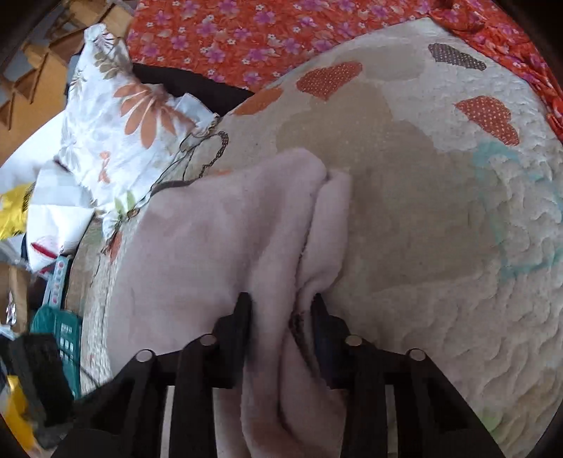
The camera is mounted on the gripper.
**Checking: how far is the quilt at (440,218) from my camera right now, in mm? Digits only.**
96

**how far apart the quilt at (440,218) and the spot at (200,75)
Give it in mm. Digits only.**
418

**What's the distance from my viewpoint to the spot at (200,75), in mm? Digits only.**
287

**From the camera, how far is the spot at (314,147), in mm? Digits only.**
164

